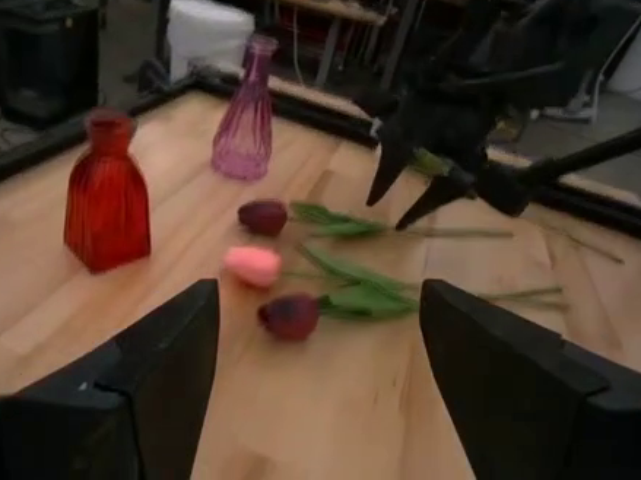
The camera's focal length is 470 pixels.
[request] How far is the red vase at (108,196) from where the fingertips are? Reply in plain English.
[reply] From the end effector fingertips to the red vase at (108,196) it is 26.1 centimetres.
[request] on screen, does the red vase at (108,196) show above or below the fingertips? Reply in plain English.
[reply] In the picture, the red vase at (108,196) is above the fingertips.
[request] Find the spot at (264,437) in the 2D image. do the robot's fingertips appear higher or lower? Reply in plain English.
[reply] In the 2D image, the robot's fingertips appear higher than the spot at (264,437).
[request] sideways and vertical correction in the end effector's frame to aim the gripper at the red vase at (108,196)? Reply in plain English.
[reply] To center the red vase at (108,196) on the tool axis, the gripper moves 13.3 centimetres left and 4.1 centimetres down.
